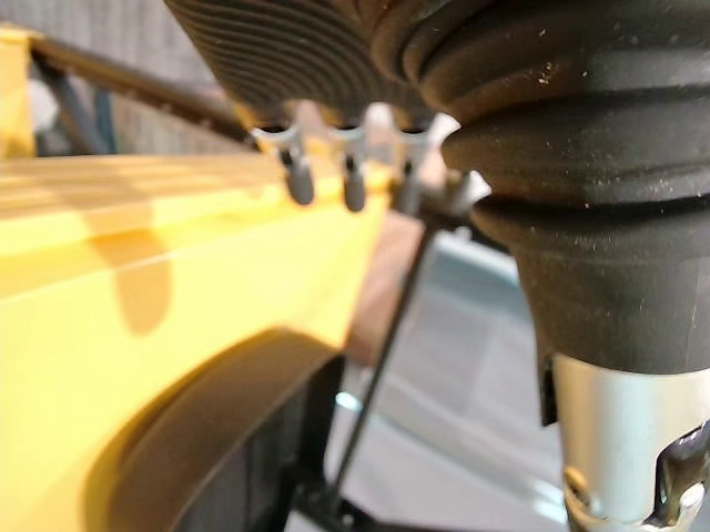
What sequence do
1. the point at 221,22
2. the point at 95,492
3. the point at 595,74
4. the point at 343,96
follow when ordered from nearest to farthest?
the point at 595,74 < the point at 221,22 < the point at 343,96 < the point at 95,492

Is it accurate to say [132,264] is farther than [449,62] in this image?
Yes

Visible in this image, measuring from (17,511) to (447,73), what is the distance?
179 millimetres

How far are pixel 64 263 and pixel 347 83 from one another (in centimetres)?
9.4

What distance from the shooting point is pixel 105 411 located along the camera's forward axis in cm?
12.6

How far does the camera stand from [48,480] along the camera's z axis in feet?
0.38

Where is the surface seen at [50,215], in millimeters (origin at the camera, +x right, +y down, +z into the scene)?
(-86, -17, 92)

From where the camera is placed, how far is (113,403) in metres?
0.13

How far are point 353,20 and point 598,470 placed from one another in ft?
0.29

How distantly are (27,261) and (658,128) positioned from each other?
0.429ft

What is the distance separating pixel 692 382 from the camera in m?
0.05

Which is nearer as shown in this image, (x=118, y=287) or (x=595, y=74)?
(x=595, y=74)

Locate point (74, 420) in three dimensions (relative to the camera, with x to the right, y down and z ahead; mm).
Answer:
(-100, 50, 116)

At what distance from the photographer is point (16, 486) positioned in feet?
0.35

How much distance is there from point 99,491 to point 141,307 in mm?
90

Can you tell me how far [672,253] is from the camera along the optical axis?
0.04 metres

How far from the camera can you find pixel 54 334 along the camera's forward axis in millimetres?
93

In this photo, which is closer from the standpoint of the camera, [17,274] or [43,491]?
[17,274]

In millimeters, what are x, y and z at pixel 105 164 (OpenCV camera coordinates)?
(-123, -53, 161)

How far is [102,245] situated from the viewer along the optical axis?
0.338ft

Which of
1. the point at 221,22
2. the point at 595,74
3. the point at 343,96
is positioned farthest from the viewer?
the point at 343,96

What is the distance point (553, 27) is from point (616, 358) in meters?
0.04

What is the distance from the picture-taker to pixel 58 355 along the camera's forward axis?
3.81 inches
